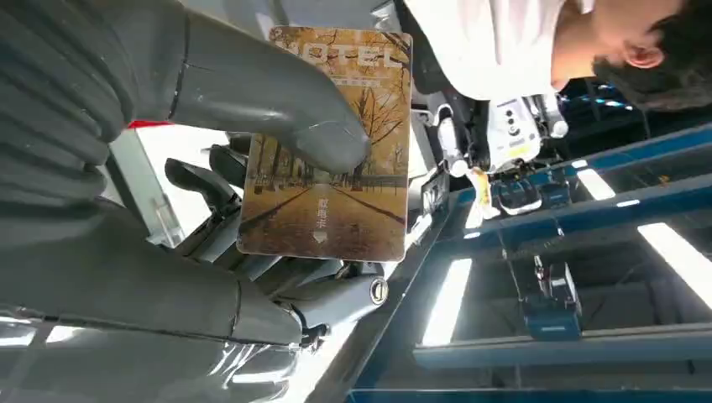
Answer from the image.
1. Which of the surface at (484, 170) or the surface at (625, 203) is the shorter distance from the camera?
the surface at (484, 170)
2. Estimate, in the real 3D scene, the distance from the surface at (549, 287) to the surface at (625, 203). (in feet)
7.0 feet
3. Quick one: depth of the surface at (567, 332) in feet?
6.3 feet
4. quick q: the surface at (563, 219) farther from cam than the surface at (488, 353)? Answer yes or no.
yes
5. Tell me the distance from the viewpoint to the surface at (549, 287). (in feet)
6.4 feet
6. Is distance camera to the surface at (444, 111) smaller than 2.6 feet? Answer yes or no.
no
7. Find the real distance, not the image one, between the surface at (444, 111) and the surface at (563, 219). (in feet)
8.2 feet
